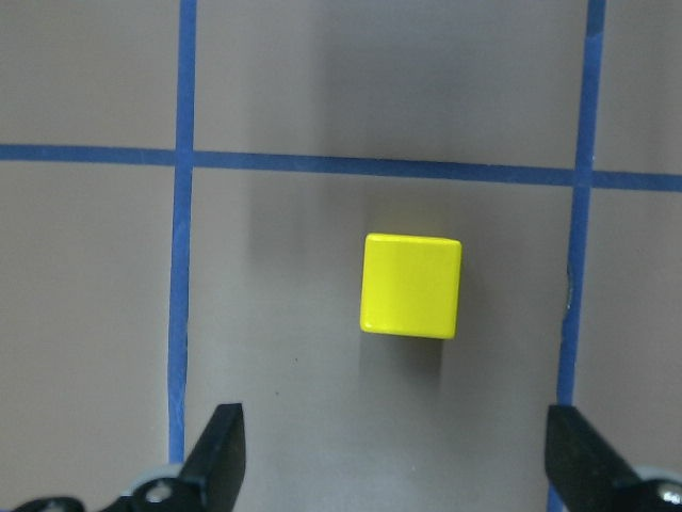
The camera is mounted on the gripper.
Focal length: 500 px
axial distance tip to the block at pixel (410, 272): 9.9cm
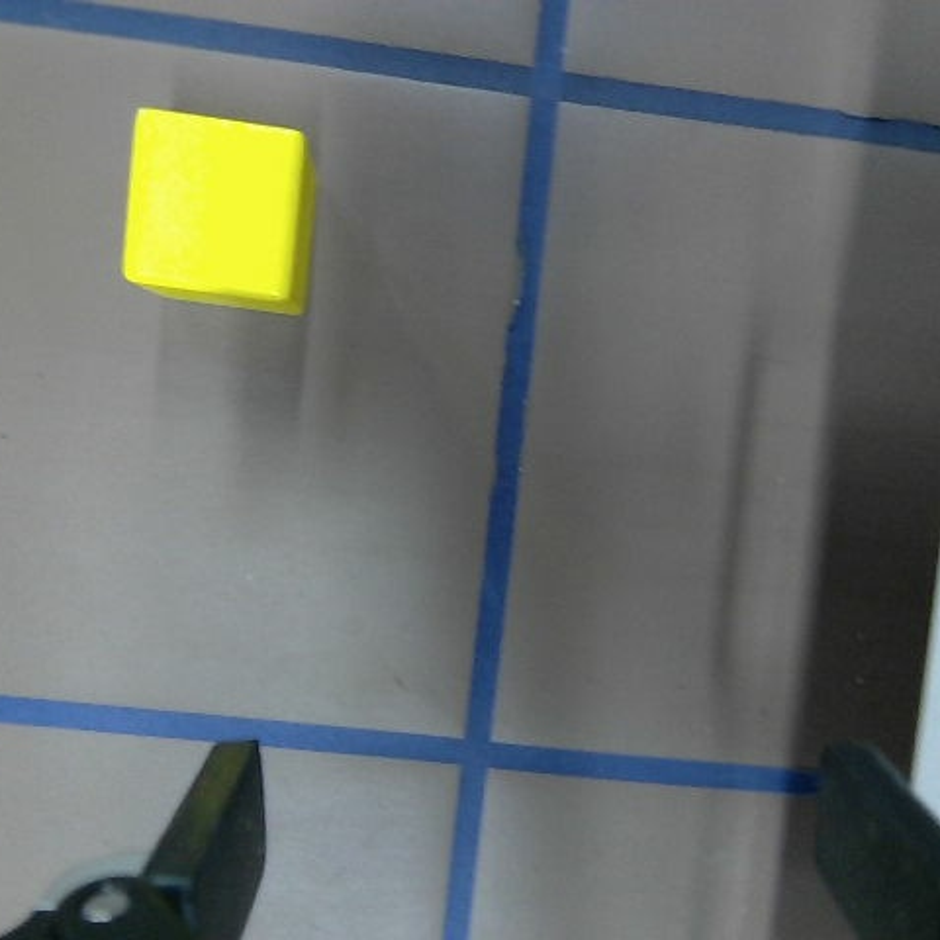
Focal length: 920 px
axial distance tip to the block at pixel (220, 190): 12.9cm
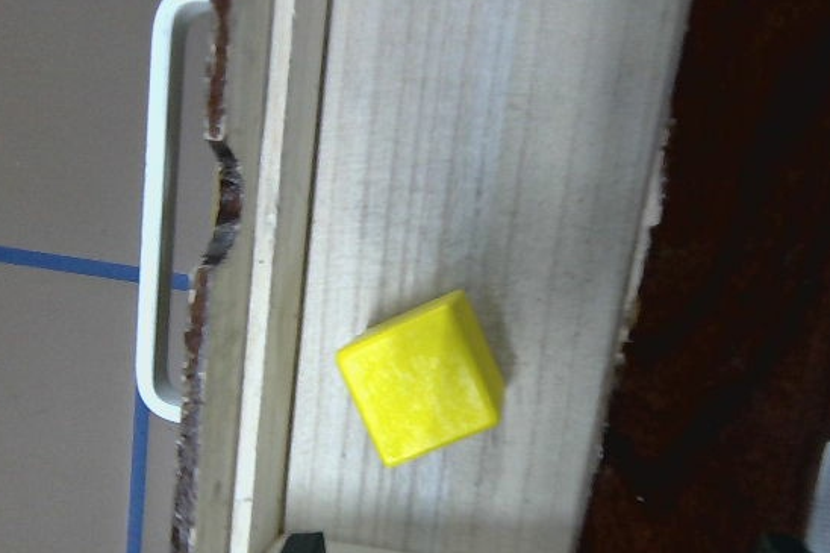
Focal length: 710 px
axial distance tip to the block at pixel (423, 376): 10.2cm
